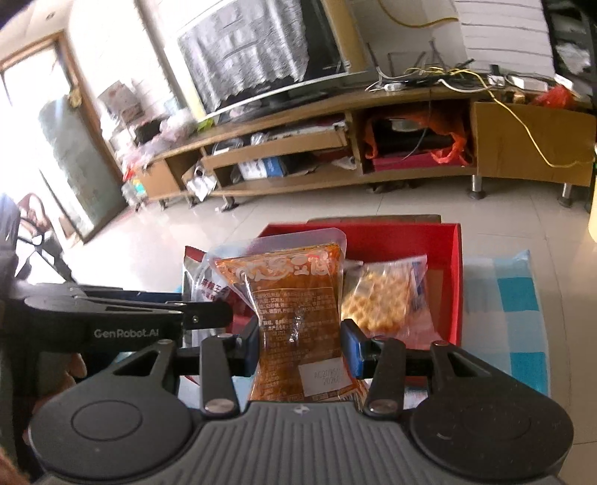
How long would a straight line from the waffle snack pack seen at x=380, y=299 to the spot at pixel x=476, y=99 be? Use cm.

about 71.6 cm

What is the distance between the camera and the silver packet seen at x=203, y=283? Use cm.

about 19.1 cm

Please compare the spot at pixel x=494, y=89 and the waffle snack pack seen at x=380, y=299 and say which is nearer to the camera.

the waffle snack pack seen at x=380, y=299

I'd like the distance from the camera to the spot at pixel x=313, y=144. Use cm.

about 86.7 cm

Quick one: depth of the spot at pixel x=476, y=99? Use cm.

about 57.5 cm

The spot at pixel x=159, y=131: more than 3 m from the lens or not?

no

